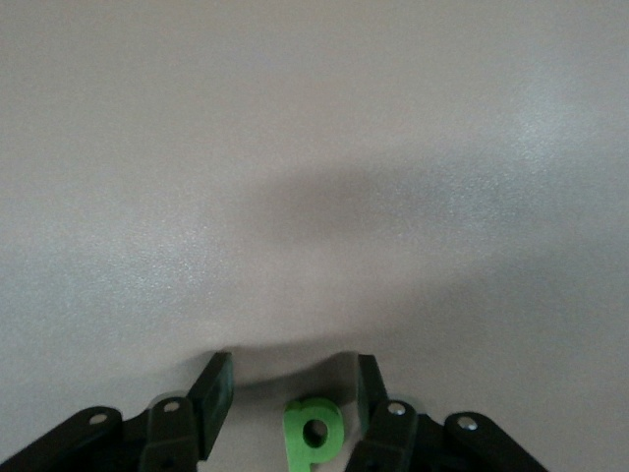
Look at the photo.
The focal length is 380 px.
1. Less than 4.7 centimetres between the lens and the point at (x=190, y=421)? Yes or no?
no
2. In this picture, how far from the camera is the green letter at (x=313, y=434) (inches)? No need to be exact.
~6 inches
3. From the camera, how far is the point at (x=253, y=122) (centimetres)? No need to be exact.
~16 centimetres
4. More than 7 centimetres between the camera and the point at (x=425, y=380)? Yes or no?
yes
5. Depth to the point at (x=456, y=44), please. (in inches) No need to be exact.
~6 inches
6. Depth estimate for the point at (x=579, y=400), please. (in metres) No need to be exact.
~0.17 metres
